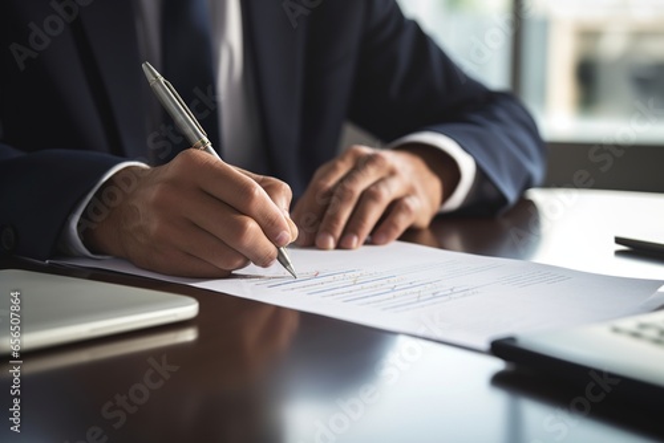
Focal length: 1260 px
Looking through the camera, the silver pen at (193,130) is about 65.3cm away.
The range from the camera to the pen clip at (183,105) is 65.4cm.
